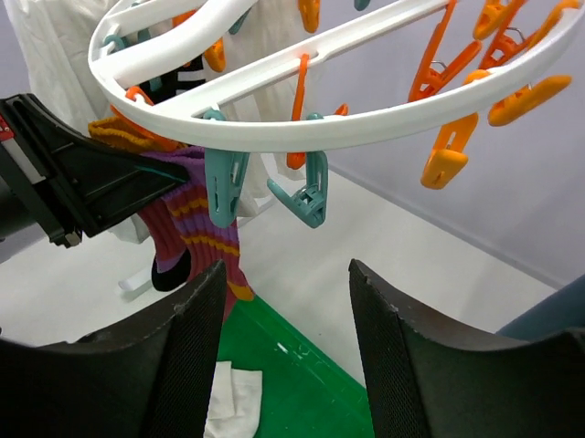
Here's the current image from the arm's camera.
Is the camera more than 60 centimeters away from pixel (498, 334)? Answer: no
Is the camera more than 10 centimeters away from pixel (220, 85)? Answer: yes
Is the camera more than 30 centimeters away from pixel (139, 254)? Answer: yes
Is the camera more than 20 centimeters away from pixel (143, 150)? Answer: yes
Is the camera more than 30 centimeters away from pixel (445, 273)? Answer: yes
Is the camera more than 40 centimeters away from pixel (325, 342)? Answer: yes
